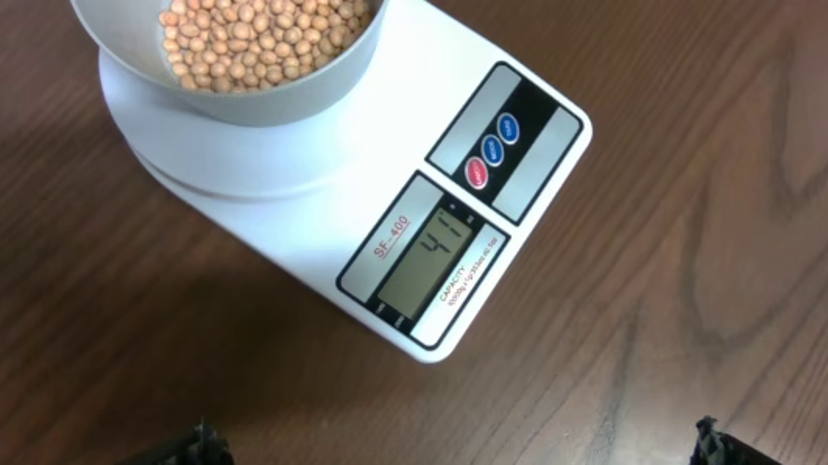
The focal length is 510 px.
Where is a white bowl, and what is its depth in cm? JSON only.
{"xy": [122, 24], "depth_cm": 18.9}
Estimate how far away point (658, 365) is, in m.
0.253
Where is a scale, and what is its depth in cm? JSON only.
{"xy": [389, 194], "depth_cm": 23.6}
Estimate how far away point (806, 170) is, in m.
0.282
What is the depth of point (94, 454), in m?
0.222
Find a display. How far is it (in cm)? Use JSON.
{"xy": [434, 252], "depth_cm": 23.6}
